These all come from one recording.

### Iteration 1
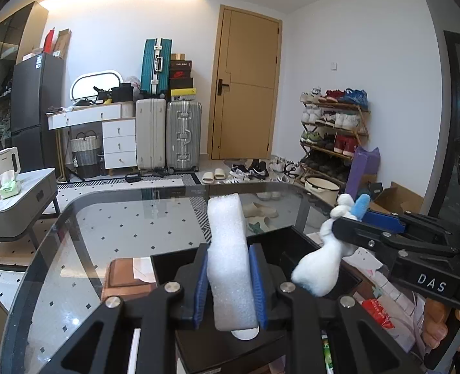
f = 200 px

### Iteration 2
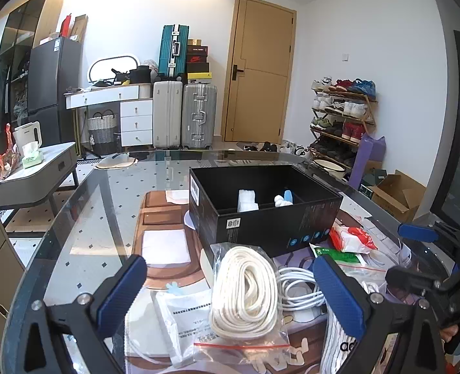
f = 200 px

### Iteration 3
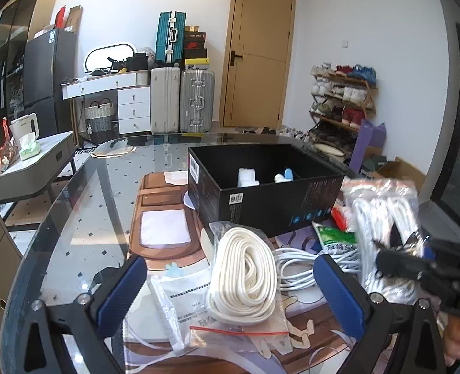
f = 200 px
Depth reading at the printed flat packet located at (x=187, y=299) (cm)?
13.3 cm.
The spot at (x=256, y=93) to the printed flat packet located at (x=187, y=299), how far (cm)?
276.8 cm.
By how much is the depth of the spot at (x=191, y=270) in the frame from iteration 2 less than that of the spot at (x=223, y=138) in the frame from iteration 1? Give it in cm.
236.4 cm.
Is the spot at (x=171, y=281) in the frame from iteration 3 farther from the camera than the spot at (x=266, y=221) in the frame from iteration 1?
No.
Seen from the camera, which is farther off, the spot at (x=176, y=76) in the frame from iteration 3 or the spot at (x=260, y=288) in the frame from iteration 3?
The spot at (x=176, y=76) in the frame from iteration 3.
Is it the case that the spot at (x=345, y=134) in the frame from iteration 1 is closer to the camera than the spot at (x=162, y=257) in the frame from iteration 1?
No.
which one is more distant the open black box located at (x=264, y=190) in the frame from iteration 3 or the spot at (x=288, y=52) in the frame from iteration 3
The spot at (x=288, y=52) in the frame from iteration 3.
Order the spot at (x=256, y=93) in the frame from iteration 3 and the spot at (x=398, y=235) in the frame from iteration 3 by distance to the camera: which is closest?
The spot at (x=398, y=235) in the frame from iteration 3.
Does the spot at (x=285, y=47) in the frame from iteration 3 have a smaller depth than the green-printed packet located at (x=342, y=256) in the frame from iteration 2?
No.
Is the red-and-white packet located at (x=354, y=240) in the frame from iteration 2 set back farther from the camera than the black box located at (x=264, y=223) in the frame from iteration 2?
Yes.
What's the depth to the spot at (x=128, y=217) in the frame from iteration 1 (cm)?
37.3 cm.
